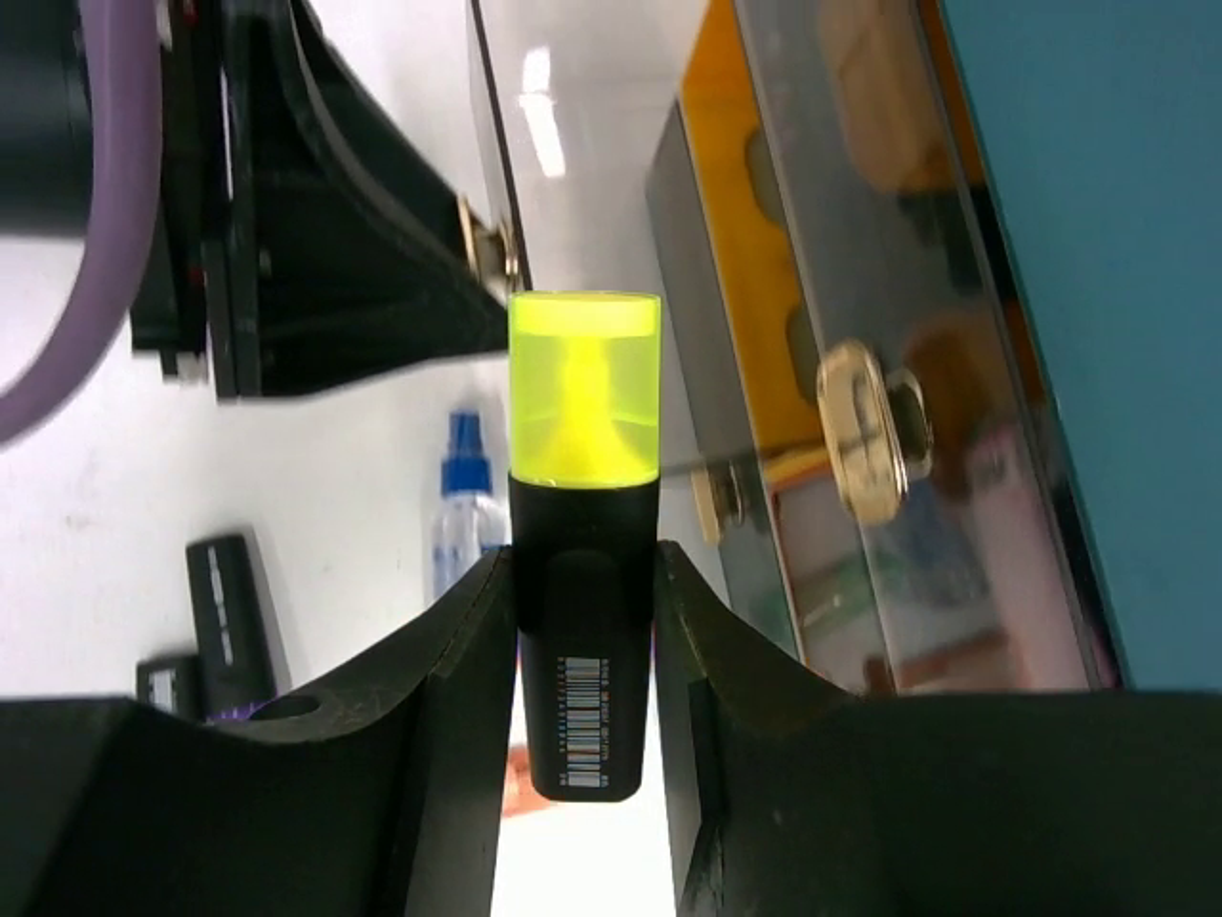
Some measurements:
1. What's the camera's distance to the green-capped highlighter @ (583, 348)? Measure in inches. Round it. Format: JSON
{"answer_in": 5}
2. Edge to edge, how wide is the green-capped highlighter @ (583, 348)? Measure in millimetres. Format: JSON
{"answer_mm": 25}
